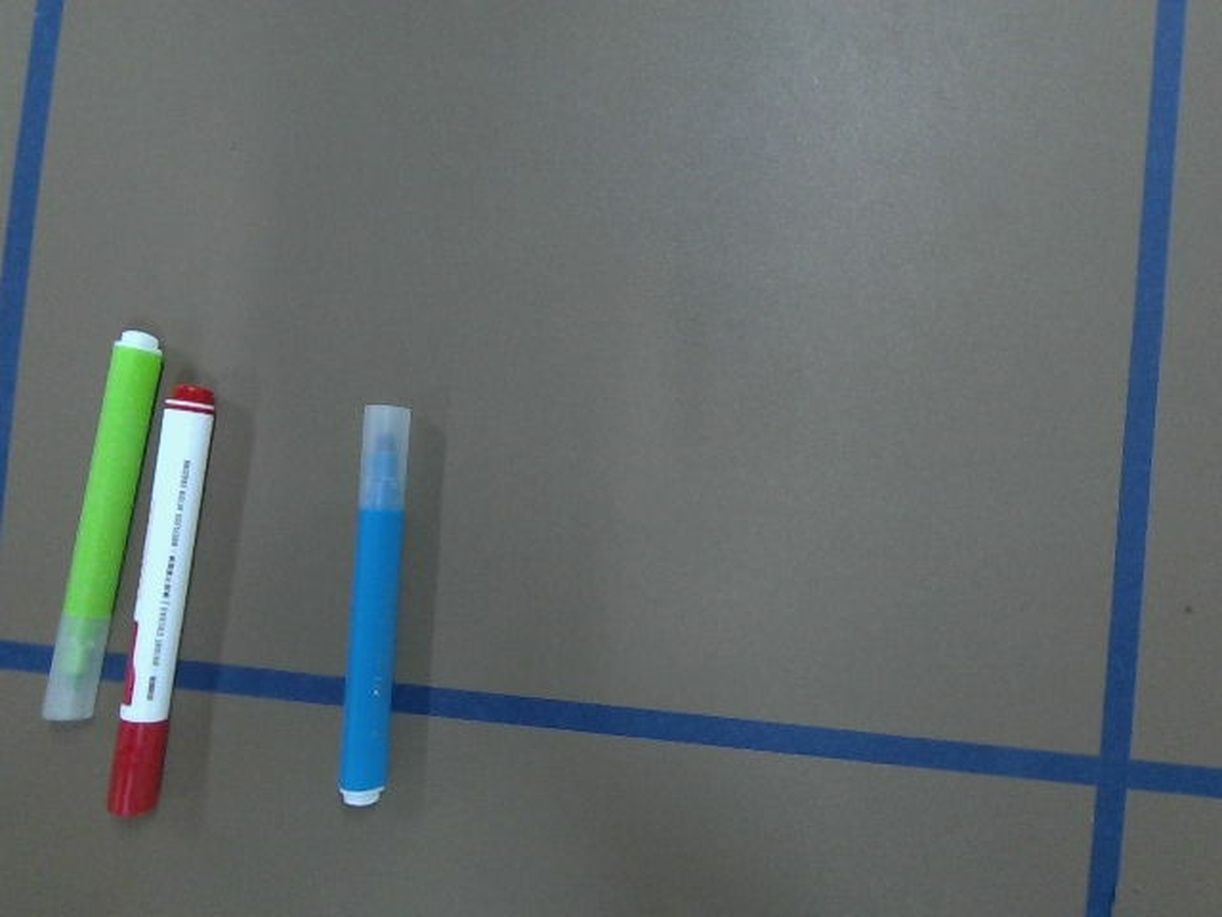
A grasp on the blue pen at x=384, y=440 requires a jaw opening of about 1.5 cm.
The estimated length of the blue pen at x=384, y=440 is 13.3 cm.
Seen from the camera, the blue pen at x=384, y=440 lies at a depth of 30.0 cm.
